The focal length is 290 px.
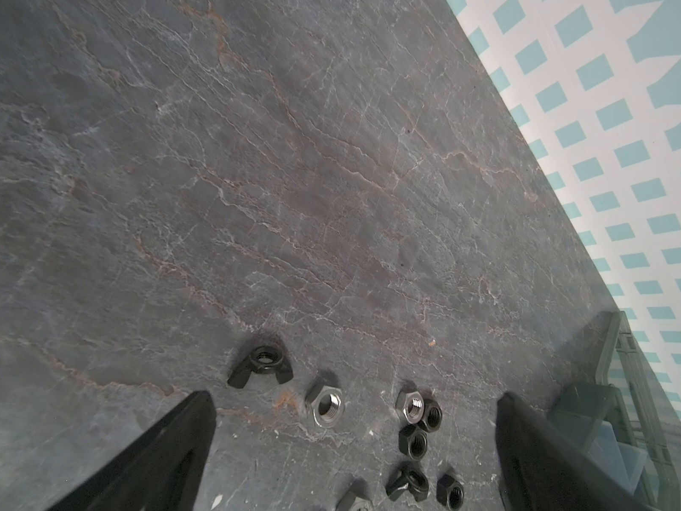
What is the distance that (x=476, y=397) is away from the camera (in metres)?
0.279

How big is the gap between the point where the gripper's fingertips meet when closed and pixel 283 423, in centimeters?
11.4

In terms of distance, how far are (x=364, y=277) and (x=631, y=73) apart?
0.413 metres

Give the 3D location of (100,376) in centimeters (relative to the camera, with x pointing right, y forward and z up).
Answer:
(-12.1, 15.0, -5.7)

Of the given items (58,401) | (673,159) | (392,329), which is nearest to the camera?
(58,401)

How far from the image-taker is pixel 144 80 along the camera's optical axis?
17.8 cm

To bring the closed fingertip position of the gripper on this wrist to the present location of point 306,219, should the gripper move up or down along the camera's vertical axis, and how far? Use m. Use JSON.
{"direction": "up", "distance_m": 0.074}

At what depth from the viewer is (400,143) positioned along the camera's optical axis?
280 millimetres

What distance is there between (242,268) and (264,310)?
30 mm

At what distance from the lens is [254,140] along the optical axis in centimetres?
20.7

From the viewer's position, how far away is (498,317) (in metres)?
0.315

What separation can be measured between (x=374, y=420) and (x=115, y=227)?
0.687 feet

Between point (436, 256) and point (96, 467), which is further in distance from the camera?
point (436, 256)

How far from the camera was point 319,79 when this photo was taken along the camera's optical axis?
0.797 ft

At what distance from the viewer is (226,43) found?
0.681ft

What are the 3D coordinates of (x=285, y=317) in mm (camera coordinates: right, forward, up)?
(-37, 200, -40)

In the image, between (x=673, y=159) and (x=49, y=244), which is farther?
(x=673, y=159)

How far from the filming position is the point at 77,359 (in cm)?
14.7

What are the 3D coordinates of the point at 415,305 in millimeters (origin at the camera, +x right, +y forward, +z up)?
(69, 258, -43)

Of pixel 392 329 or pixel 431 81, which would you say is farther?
pixel 431 81

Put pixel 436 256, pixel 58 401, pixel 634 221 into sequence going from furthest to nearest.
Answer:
1. pixel 634 221
2. pixel 436 256
3. pixel 58 401

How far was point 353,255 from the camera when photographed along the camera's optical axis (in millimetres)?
234

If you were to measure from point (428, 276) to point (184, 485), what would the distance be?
232mm

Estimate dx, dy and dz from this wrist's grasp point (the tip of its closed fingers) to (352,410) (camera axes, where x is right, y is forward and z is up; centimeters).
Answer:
(0.6, 11.7, -5.9)

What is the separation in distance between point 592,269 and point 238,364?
1.823ft

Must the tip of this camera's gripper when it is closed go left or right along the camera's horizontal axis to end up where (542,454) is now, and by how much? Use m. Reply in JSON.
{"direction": "right", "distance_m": 0.047}

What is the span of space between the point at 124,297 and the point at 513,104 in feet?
1.707
